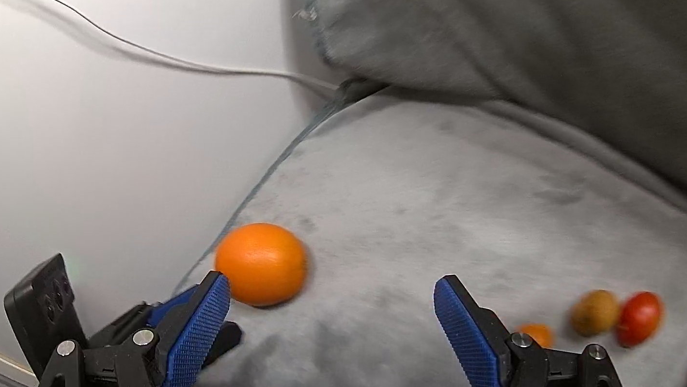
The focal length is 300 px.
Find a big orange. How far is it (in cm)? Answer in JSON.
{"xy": [261, 259], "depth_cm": 19.9}
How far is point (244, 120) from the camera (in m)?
0.29
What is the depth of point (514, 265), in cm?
15.5
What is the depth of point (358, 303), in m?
0.19
